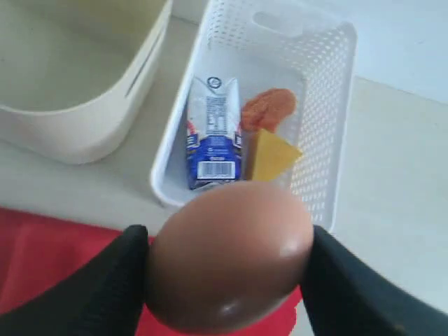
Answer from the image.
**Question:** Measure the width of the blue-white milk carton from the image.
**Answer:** Looks like 5.0 cm.

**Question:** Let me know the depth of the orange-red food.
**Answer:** It's roughly 35.6 cm from the lens.

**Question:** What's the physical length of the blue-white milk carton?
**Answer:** It measures roughly 10.2 cm.

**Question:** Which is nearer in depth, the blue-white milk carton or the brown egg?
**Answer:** The brown egg is nearer.

